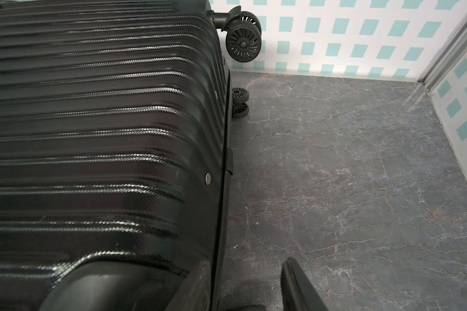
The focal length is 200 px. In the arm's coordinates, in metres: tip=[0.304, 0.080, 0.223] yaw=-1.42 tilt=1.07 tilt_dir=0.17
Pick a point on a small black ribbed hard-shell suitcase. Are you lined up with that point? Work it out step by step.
Small black ribbed hard-shell suitcase: pixel (100, 159)
Spot straight below the gripper: (253, 299)
Error right in the image ≈ -0.085 m
Error up in the image ≈ 0.054 m
Image right, in the arm's axes = (cos(yaw), sin(yaw)) = (cos(-1.42), sin(-1.42)) = (0.150, -0.989)
Image up, in the arm's axes = (-sin(yaw), cos(yaw)) = (0.989, 0.150)
Move = error right × image right + error up × image up = -0.085 × (0.150, -0.989) + 0.054 × (0.989, 0.150) = (0.041, 0.092) m
Target = tip + move = (0.304, 0.080) + (0.041, 0.092) = (0.345, 0.172) m
Length of the move = √(0.041² + 0.092²) = 0.101 m
Lined up (within 0.02 m)? 0.101 ≥ 0.02, so no
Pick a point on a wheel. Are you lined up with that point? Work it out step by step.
Wheel: pixel (239, 92)
Spot straight below the gripper: (253, 299)
Error right in the image ≈ -0.025 m
Error up in the image ≈ 0.371 m
Image right, in the arm's axes = (cos(yaw), sin(yaw)) = (cos(-1.42), sin(-1.42)) = (0.150, -0.989)
Image up, in the arm's axes = (-sin(yaw), cos(yaw)) = (0.989, 0.150)
Move = error right × image right + error up × image up = -0.025 × (0.150, -0.989) + 0.371 × (0.989, 0.150) = (0.363, 0.080) m
Target = tip + move = (0.304, 0.080) + (0.363, 0.080) = (0.667, 0.160) m
Length of the move = √(0.363² + 0.080²) = 0.372 m
Lined up (within 0.02 m)? 0.372 ≥ 0.02, so no
